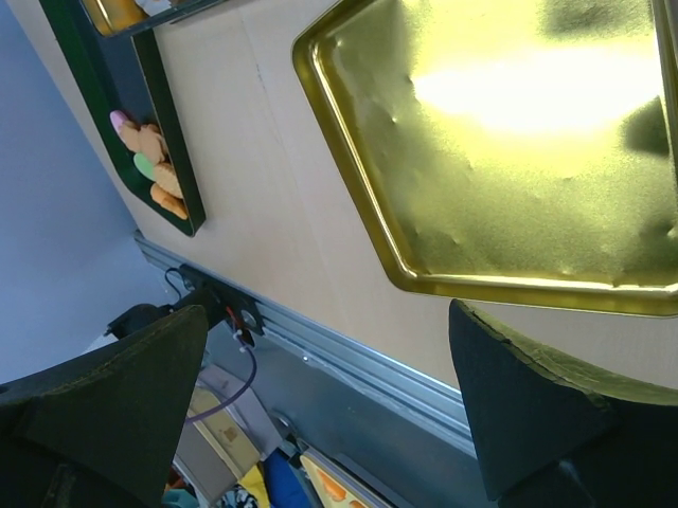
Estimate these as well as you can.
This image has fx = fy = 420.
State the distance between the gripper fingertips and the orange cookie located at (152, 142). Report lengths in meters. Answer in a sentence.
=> From the fingertips, the distance to the orange cookie located at (152, 142) comes to 0.373 m.
